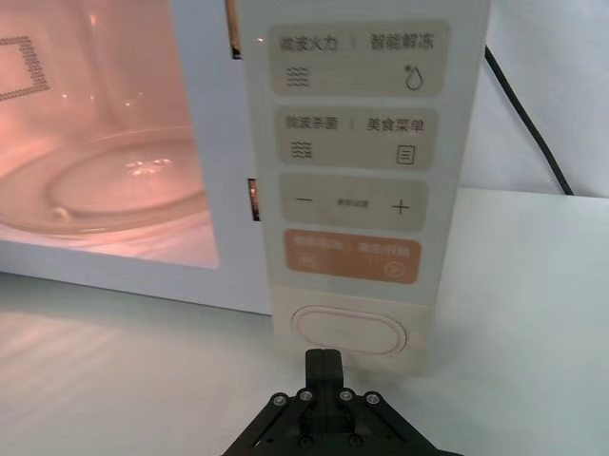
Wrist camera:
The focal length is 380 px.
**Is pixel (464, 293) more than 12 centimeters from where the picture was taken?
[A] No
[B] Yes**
B

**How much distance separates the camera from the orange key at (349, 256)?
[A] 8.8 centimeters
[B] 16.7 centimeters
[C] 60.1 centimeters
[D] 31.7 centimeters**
B

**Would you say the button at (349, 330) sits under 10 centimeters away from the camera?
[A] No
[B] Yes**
A

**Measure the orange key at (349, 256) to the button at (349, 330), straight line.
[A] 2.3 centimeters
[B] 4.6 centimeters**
B

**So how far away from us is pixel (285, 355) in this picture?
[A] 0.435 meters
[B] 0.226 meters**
B

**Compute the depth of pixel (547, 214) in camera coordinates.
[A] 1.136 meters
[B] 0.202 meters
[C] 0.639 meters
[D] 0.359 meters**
D

